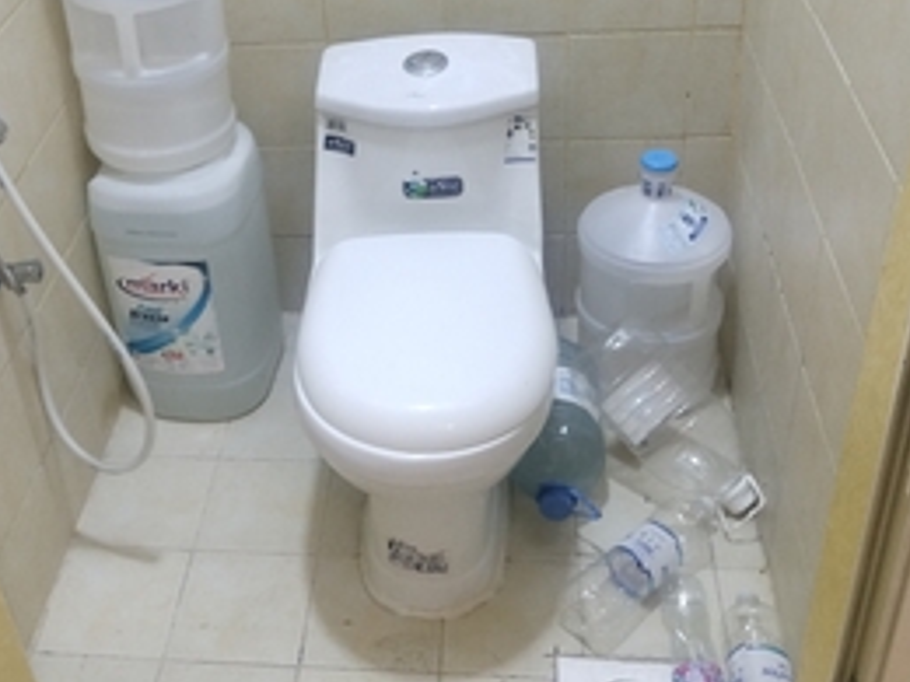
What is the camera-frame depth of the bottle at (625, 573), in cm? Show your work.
Opposite edges: (574, 635), (702, 512)
Real size across the line of sight ≈ 26.8 cm
Size in pixels = √((702 − 574)² + (635 − 512)²) = 178 px
Focal length ≈ 1200 px
Depth = focal length × real size / size in pixels = 1200 × 26.8 / 178 = 180.7 cm
